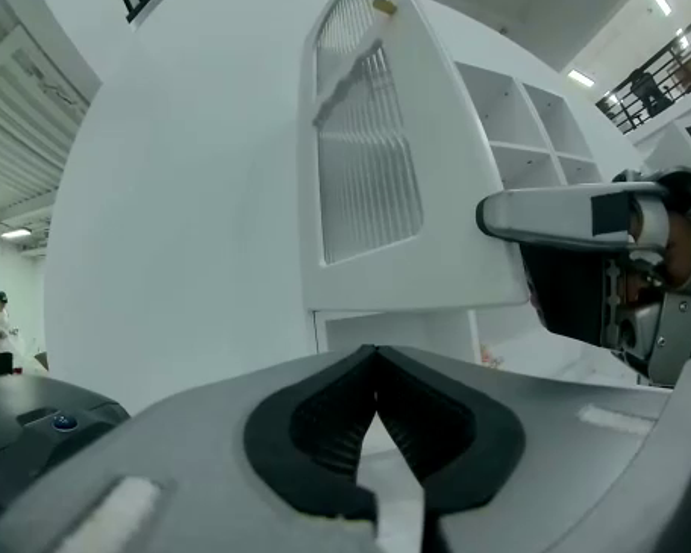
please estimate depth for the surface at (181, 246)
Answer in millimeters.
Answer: 576 millimeters
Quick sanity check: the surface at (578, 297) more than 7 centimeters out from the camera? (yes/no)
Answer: yes
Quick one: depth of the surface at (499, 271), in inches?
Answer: 4.9 inches
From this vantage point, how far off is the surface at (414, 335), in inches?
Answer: 24.1 inches
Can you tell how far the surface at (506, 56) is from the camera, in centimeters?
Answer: 78.5 centimeters
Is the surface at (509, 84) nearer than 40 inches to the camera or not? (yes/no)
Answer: yes
